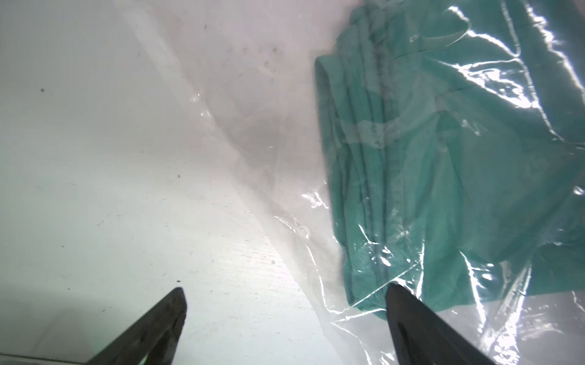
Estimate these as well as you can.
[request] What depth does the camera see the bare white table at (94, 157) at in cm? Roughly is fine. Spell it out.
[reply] seventeen centimetres
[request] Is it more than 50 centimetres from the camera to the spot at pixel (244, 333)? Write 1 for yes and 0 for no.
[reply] 0
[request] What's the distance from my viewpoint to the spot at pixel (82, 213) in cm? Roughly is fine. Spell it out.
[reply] eighteen centimetres
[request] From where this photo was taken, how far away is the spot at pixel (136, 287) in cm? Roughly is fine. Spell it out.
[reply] nineteen centimetres
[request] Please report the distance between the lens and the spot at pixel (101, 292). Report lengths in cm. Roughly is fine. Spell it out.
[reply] nineteen centimetres
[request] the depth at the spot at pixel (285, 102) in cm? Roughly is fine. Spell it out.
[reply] nineteen centimetres
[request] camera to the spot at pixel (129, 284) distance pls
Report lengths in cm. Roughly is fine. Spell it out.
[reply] nineteen centimetres
